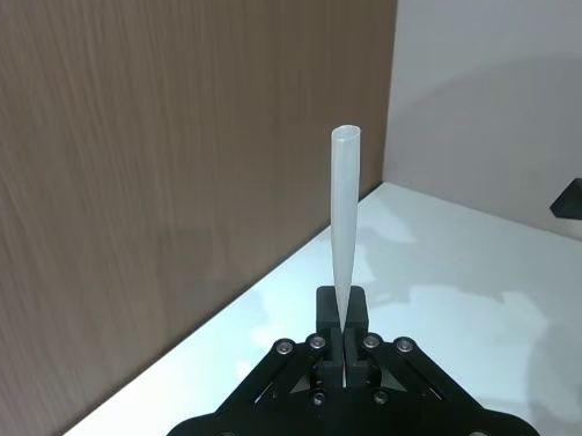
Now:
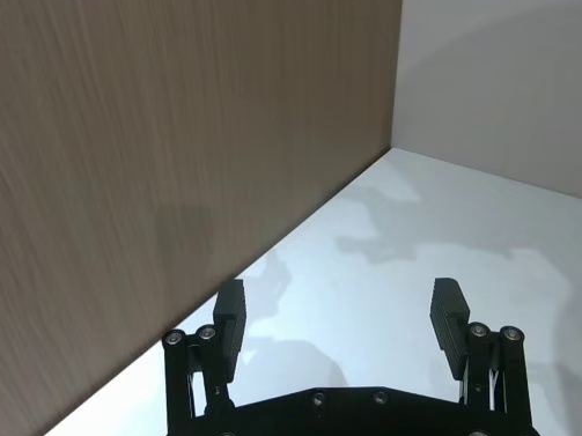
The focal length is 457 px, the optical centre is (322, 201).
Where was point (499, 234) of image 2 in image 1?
[485, 272]
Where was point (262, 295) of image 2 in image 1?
[253, 324]
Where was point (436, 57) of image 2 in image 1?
[429, 100]
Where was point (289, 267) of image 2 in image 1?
[281, 298]
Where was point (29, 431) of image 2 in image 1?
out of view
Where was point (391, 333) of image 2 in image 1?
hidden
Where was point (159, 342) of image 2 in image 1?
[151, 367]
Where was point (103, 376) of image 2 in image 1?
[97, 398]
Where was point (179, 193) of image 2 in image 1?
[179, 226]
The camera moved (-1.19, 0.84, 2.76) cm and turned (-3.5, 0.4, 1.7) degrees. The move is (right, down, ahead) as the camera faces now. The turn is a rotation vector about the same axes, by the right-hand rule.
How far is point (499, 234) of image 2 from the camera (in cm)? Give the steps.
Match in image 1: (485, 272)
Lens distortion: small
Corrected for the turn = (485, 272) rotated by (3.5, -0.4, -1.7) degrees = (482, 239)
Disparity in x = 482 − 499 = -17 px
Pixels from centre = 482 − 322 = 160 px
Depth = (focal length × move right − pixels from centre × move ahead) ÷ disparity = (457 × (-1.19) − 160 × 2.76) ÷ (-17) = (-543.83 − 441.6) ÷ (-17) = -985.43 ÷ (-17) = 58.0 cm
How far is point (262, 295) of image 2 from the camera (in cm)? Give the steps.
Match in image 1: (253, 324)
Lens distortion: small
Corrected for the turn = (253, 324) rotated by (3.5, -0.4, -1.7) degrees = (254, 297)
Disparity in x = 254 − 262 = -8 px, too small to triangulate
Depth by eye ≈ 48.7 cm
